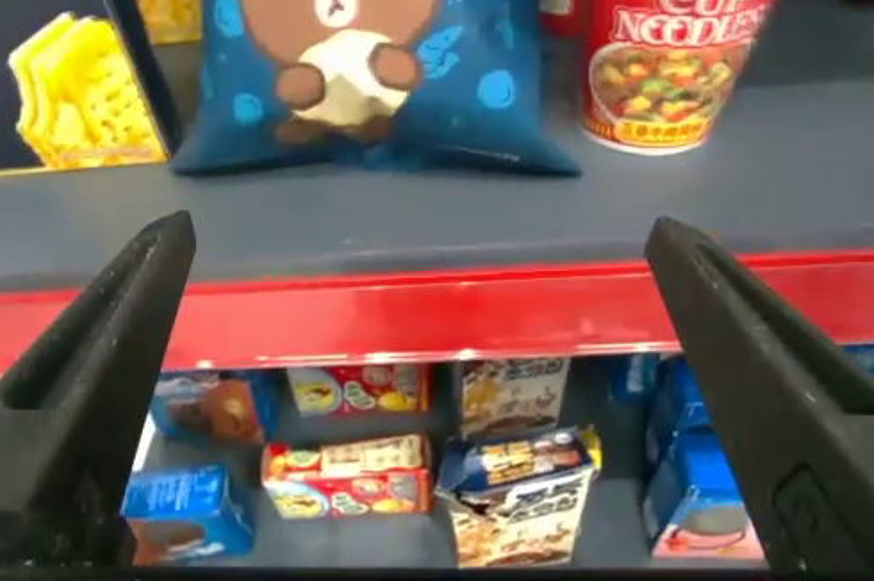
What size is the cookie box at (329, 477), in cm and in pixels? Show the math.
Physical size ≈ 13.5 cm
Endpoints: (264, 481), (428, 473)
Size in pixels = √((428 - 264)² + (481 - 473)²) = 164 px
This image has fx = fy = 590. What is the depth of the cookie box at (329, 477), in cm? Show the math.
Distance from the camera = focal length × physical size / size in pixels = 590 × 13.5 / 164 = 48.6 cm
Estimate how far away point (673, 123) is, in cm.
26.0
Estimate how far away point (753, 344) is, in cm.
9.0
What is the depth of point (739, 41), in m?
0.24
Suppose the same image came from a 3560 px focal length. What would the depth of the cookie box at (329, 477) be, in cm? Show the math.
Distance from the camera = focal length × physical size / size in pixels = 3560 × 13.5 / 164 = 293.0 cm
